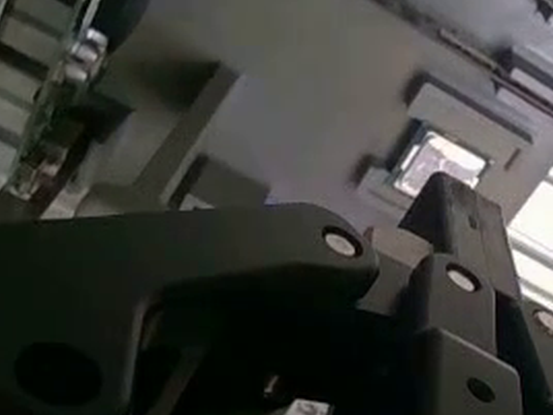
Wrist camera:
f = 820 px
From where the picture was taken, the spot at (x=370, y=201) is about 0.379 meters away.
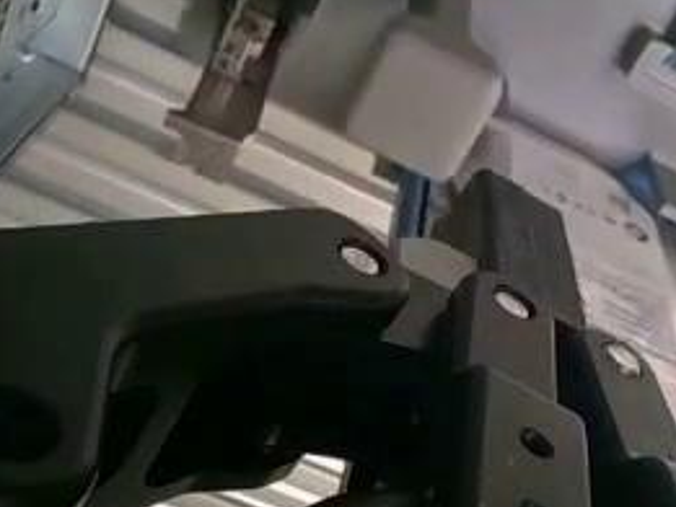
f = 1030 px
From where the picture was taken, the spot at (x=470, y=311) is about 0.111 meters away.
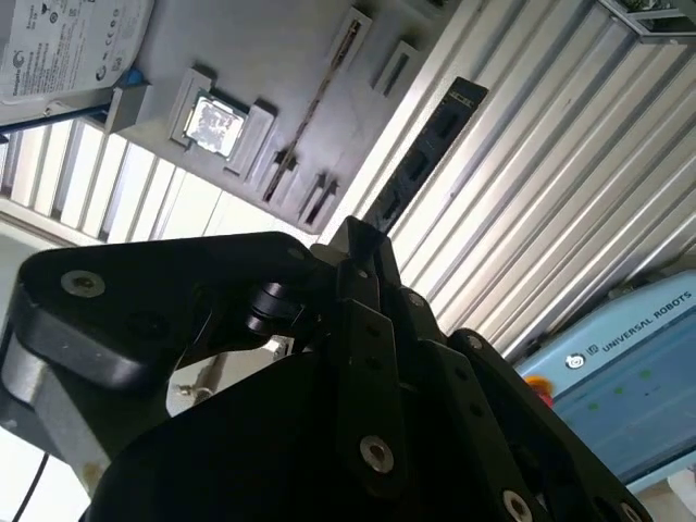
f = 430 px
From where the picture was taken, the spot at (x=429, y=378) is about 0.090 meters away.
